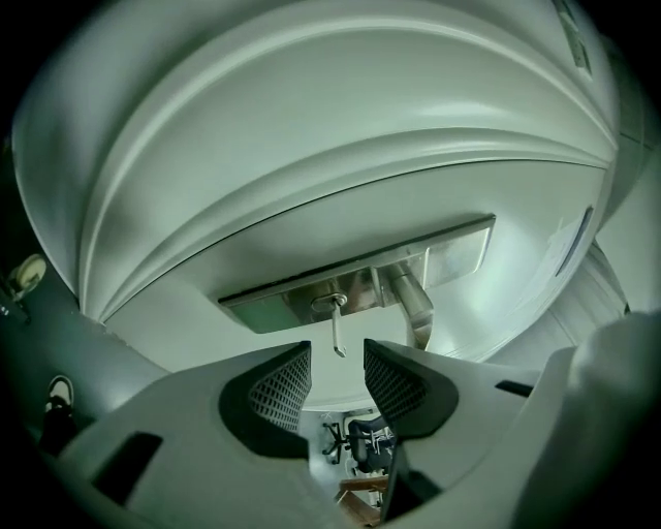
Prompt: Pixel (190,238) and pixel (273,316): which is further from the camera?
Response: Pixel (273,316) is more distant.

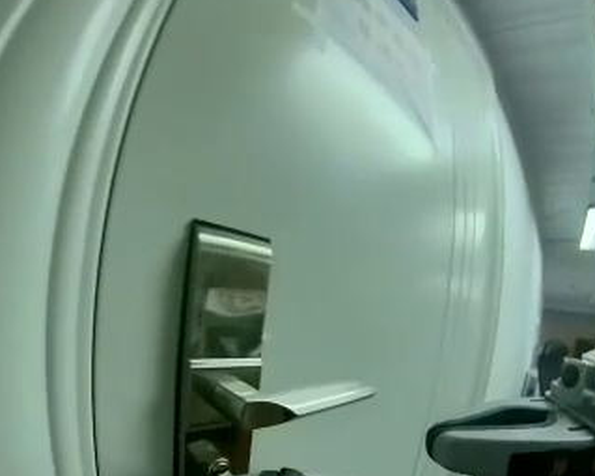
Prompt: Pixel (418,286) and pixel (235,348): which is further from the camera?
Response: Pixel (418,286) is more distant.

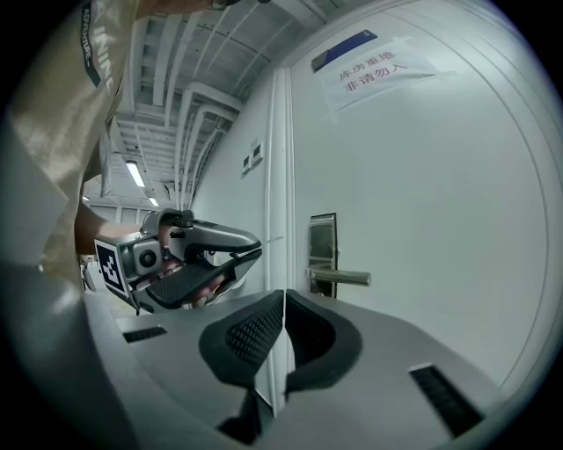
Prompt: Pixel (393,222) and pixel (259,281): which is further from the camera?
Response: Pixel (259,281) is more distant.

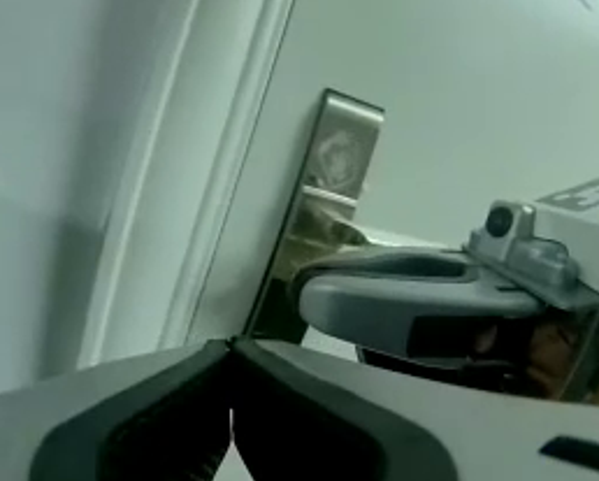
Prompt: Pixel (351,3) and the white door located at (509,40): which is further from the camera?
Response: The white door located at (509,40) is more distant.

